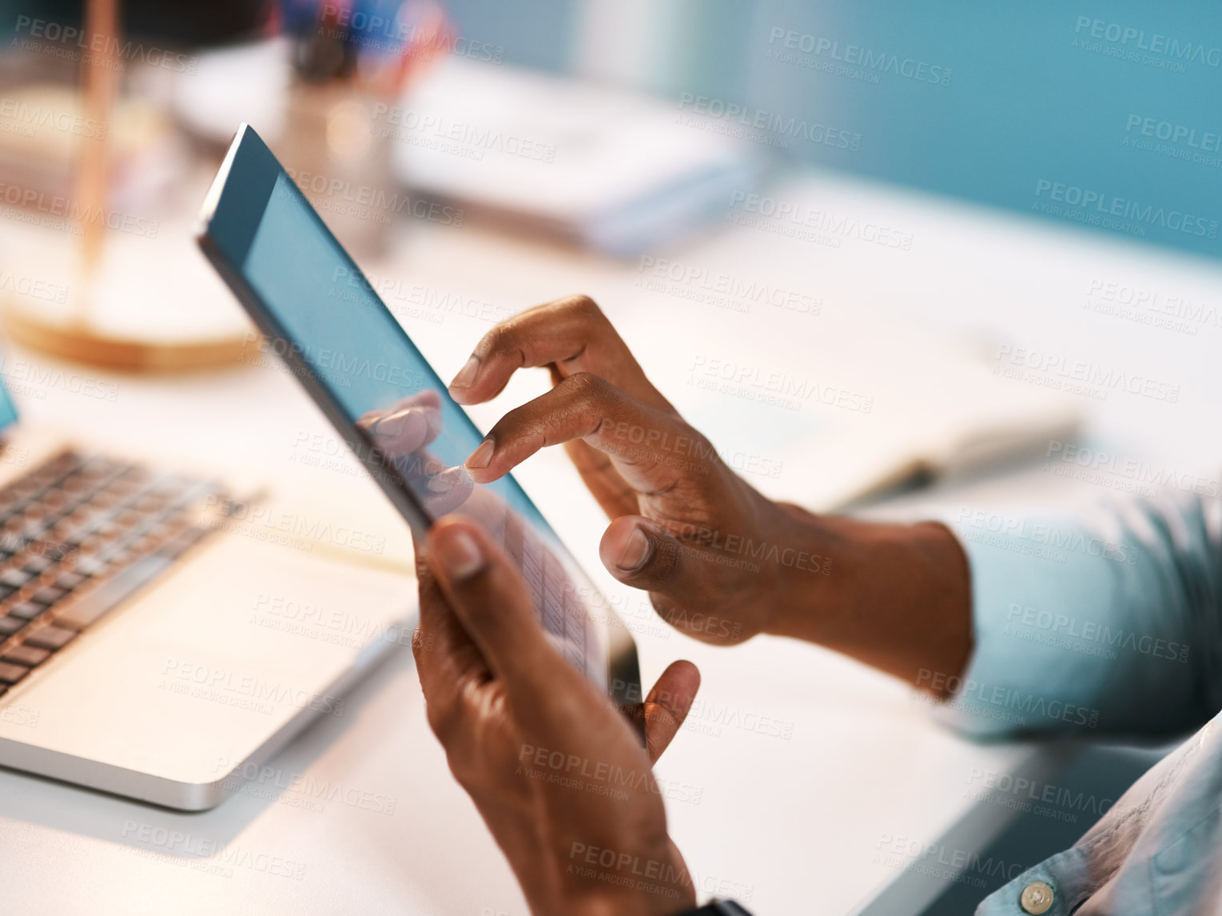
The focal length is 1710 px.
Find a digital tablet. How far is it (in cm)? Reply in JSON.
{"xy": [388, 382], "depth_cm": 59.0}
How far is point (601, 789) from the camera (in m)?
0.552
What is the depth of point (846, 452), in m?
0.874
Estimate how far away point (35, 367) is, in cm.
86.5
